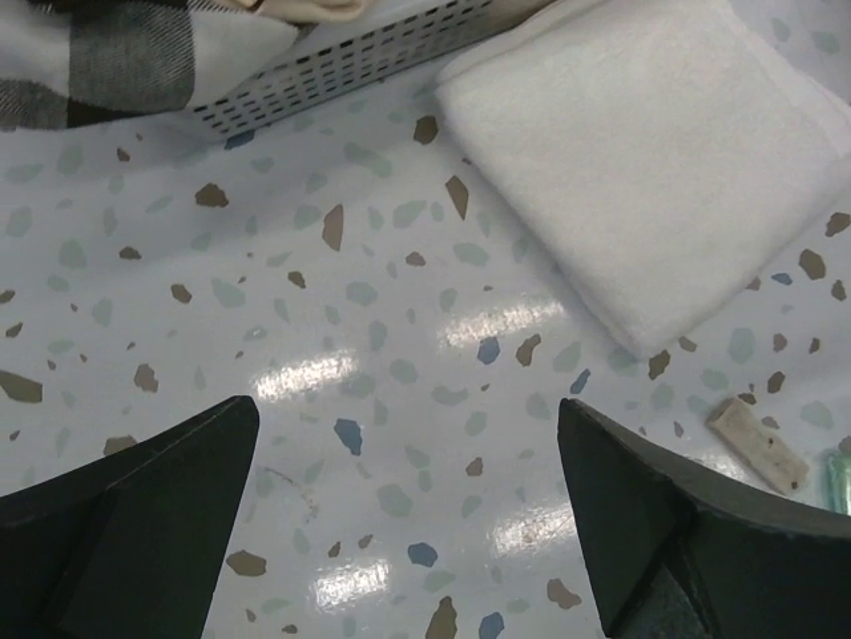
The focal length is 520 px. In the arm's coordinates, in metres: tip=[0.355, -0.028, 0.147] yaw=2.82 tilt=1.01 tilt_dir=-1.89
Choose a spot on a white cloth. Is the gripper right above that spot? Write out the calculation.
White cloth: at (652, 139)
Where the gripper would land: (418, 409)
Error right in the picture ≈ 0.125 m
Error up in the picture ≈ 0.143 m
Picture right, in the arm's axes = (cos(yaw), sin(yaw)) = (cos(2.82), sin(2.82)) = (-0.949, 0.316)
Picture up, in the arm's axes = (-sin(yaw), cos(yaw)) = (-0.316, -0.949)
Move = error right · picture right + error up · picture up = 0.125 · (-0.949, 0.316) + 0.143 · (-0.316, -0.949) = (-0.164, -0.096) m
New position = tip + move = (0.355, -0.028) + (-0.164, -0.096) = (0.191, -0.124) m
Distance to move = √((-0.164)² + (-0.096)²) = 0.190 m
Lined up (within 0.02 m)? 0.190 ≥ 0.02, so no
